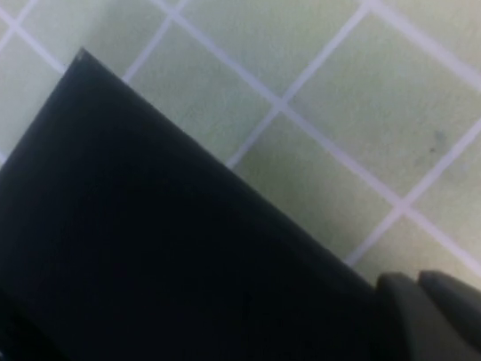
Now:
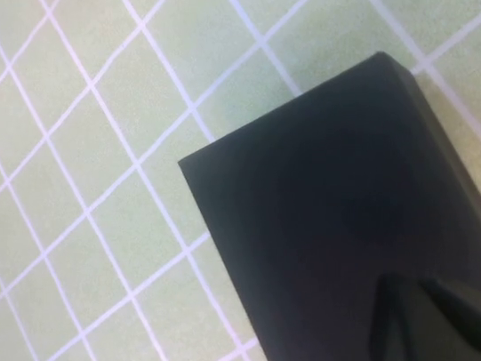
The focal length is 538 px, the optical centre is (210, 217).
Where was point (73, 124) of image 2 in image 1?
out of view
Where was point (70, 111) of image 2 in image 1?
out of view
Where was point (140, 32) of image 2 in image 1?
out of view
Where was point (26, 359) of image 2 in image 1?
out of view
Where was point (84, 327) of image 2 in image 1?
out of view
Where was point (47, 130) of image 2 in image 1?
out of view
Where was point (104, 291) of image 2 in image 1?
out of view
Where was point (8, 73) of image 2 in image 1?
out of view
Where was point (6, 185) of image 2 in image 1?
out of view
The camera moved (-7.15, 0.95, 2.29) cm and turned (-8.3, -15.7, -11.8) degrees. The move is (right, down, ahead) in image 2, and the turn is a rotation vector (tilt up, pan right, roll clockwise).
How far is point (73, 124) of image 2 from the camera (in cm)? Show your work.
Same point in image 1: out of view, so can't triangulate
Depth ≈ 28.1 cm
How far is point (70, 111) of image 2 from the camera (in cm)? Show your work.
Same point in image 1: out of view, so can't triangulate
Depth ≈ 28.2 cm
